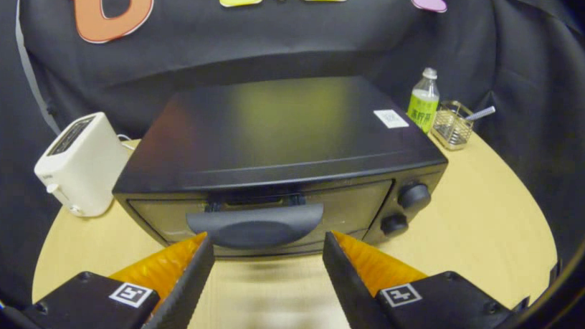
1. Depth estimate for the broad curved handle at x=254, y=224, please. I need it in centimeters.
around 15 centimeters
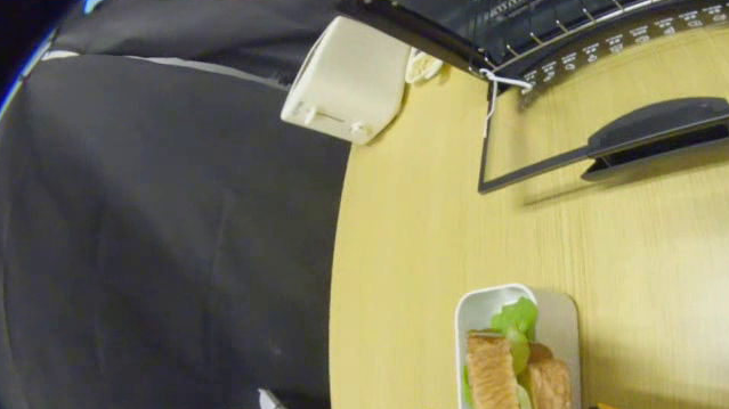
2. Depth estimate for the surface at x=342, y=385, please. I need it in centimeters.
around 43 centimeters
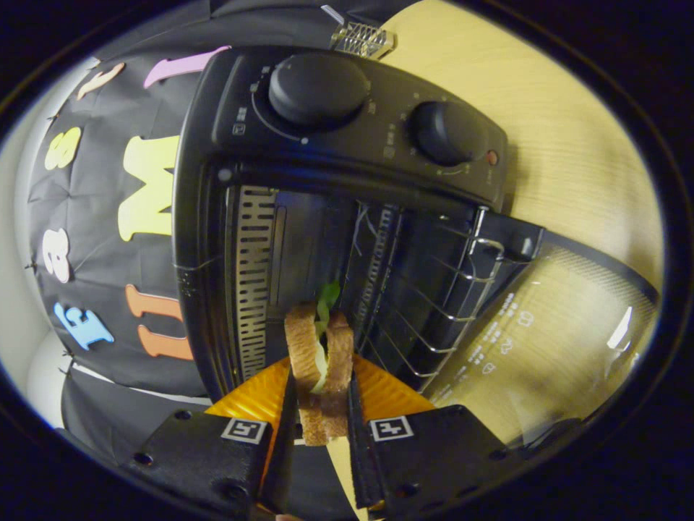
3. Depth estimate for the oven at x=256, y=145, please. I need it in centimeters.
around 7 centimeters
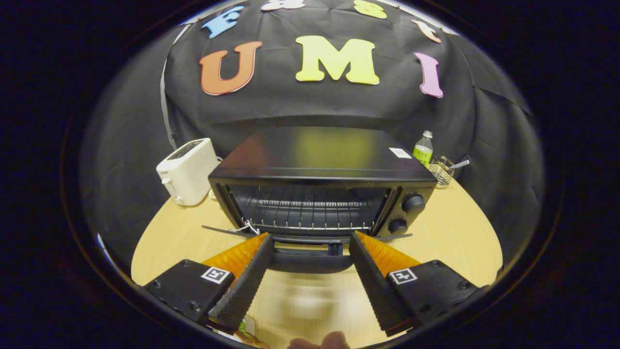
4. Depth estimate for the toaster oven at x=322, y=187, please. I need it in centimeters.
around 18 centimeters
